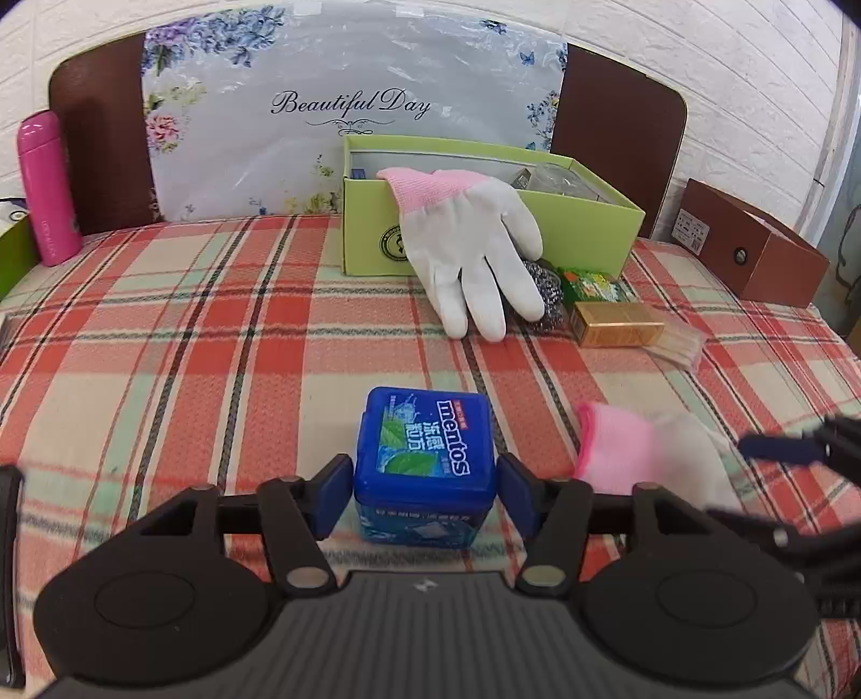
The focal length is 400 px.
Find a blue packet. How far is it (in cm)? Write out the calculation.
Location: (425, 469)
Opposite edges: (357, 463), (495, 473)
Apparent span = √((495 - 357)² + (473 - 463)²) = 138 px
Physical span ≈ 4.7 cm
Distance from the camera = focal length · physical span / apparent span = 400 · 4.7 / 138 = 13.6 cm
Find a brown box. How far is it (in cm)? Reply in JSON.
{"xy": [602, 323], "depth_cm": 28.8}
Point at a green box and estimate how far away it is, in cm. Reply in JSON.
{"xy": [584, 234], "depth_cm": 32.7}
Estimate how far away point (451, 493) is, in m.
0.13
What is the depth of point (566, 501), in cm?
8.5
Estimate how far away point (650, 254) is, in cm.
44.9
